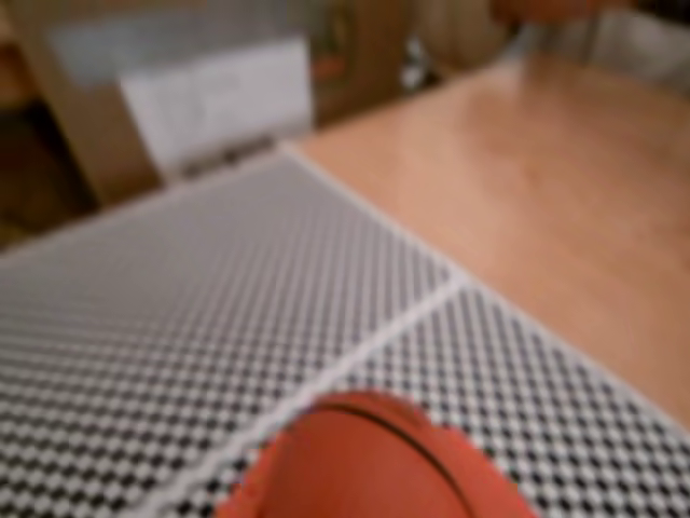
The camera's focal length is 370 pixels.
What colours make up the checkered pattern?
The checkered pattern is black and white.

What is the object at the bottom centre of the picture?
A rounded red-orange object with a dark curved line

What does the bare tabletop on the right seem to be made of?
Wood

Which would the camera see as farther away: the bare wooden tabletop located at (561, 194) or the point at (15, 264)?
the bare wooden tabletop located at (561, 194)

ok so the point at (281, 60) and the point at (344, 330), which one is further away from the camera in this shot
the point at (281, 60)

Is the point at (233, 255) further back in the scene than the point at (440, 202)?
no

